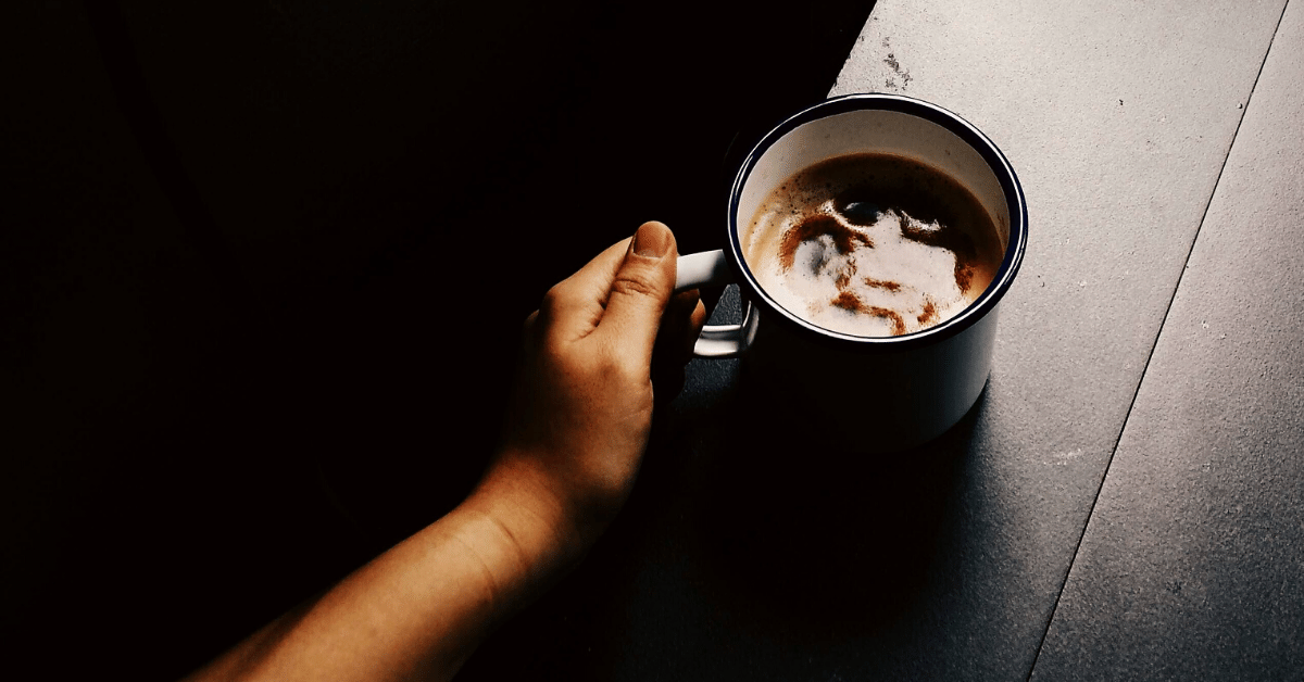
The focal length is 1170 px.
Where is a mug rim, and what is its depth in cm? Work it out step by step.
Pixel: (925, 114)
Endpoints: (726, 226), (1026, 215)
Span in the image = √((1026 - 726)² + (226 - 215)²) = 300 px
True span ≈ 8.2 cm
Depth = focal length · true span / span in the image = 1170 · 8.2 / 300 = 32.0 cm
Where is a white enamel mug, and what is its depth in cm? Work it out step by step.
Pixel: (848, 363)
Endpoints: (848, 446), (885, 95)
Span in the image = √((885 - 848)² + (446 - 95)²) = 353 px
True span ≈ 10.3 cm
Depth = focal length · true span / span in the image = 1170 · 10.3 / 353 = 34.1 cm
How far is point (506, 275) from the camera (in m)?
0.458
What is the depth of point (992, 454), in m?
0.394
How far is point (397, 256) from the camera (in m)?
0.451
